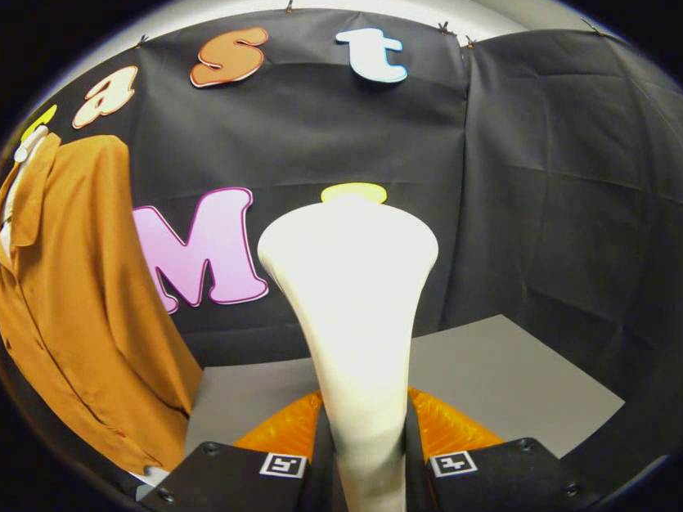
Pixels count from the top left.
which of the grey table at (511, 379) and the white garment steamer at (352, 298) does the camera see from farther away grey table
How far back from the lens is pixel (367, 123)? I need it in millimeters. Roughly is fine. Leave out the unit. 629
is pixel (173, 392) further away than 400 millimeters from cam nope
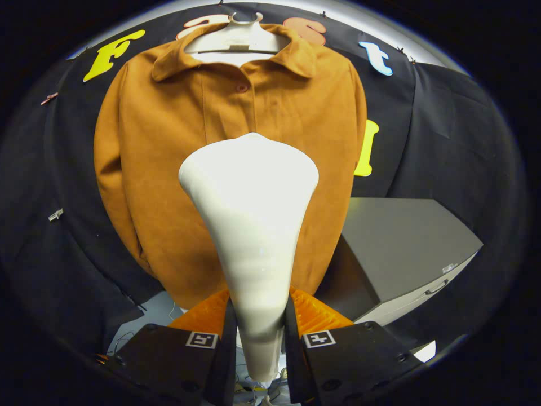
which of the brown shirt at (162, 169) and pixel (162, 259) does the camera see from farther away pixel (162, 259)
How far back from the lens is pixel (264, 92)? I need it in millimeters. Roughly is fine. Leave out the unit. 194
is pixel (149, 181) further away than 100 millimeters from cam yep
